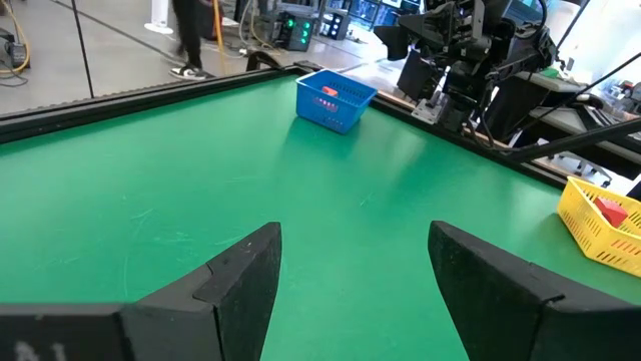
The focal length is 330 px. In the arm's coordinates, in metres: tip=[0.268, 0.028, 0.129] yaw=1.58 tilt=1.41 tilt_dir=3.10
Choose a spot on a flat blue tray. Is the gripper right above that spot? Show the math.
Flat blue tray: pixel (336, 100)
Going straight down, the gripper lands: below the picture
Gap right in the picture ≈ 0.029 m
Gap up in the picture ≈ 0.411 m
Picture right, in the arm's axes = (cos(yaw), sin(yaw)) = (cos(1.58), sin(1.58)) = (-0.009, 1.000)
Picture up, in the arm's axes = (-sin(yaw), cos(yaw)) = (-1.000, -0.009)
Move = gap right · picture right + gap up · picture up = 0.029 · (-0.009, 1.000) + 0.411 · (-1.000, -0.009) = (-0.411, 0.025) m
Target = tip + move = (0.268, 0.028) + (-0.411, 0.025) = (-0.143, 0.053) m
Distance to move = √((-0.411)² + 0.025²) = 0.412 m
Lined up (within 0.02 m)? 0.412 ≥ 0.02, so no
